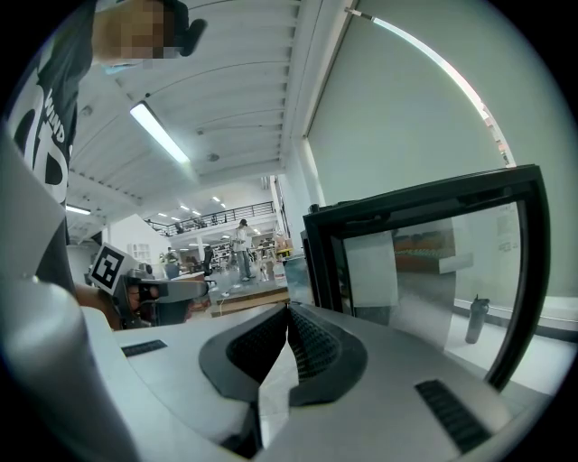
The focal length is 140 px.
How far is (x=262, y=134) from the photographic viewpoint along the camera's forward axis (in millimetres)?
2130

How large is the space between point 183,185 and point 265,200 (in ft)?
8.012

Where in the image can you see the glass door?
(433, 263)

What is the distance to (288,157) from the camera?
2572mm

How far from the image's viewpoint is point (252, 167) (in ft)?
9.674

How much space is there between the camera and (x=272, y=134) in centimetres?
219.8

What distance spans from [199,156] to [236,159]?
2.508ft

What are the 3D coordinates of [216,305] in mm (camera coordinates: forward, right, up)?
(2363, -1453, -1461)

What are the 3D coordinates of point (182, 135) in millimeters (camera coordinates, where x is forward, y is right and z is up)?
(1543, -1657, 1522)

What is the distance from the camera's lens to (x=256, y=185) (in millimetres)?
4286

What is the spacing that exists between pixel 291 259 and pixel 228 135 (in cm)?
226.4

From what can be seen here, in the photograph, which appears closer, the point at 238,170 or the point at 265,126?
the point at 265,126

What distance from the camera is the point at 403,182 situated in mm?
689

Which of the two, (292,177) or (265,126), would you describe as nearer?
(265,126)

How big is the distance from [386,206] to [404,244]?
64 millimetres

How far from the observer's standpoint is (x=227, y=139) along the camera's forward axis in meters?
1.990

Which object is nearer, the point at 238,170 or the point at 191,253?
the point at 238,170

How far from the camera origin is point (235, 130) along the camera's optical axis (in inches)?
72.93
